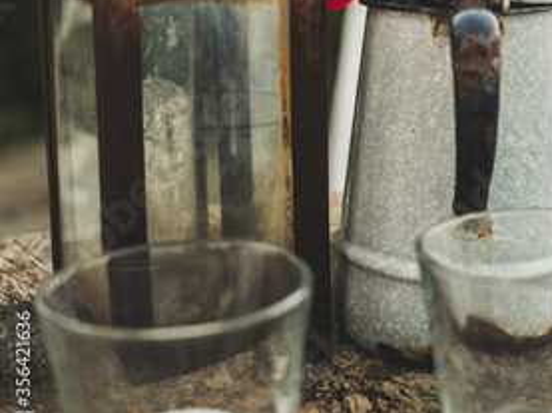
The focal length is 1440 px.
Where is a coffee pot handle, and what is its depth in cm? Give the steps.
Position in the image: (475, 104)
Opposite edges: (473, 210), (477, 8)
Size in pixels = sqrt((477 - 473)^2 + (210 - 8)^2) = 202 px
Physical size ≈ 8.2 cm
Depth = focal length * physical size / size in pixels = 1440 * 8.2 / 202 = 58.5 cm
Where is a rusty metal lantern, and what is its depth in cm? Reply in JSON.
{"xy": [178, 26], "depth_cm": 62.8}
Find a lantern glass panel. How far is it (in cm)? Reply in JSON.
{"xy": [74, 124], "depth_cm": 67.1}
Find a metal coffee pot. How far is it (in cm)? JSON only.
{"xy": [451, 102], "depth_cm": 65.6}
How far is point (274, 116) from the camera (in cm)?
65.9
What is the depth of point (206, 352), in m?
0.525
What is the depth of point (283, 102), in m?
0.662
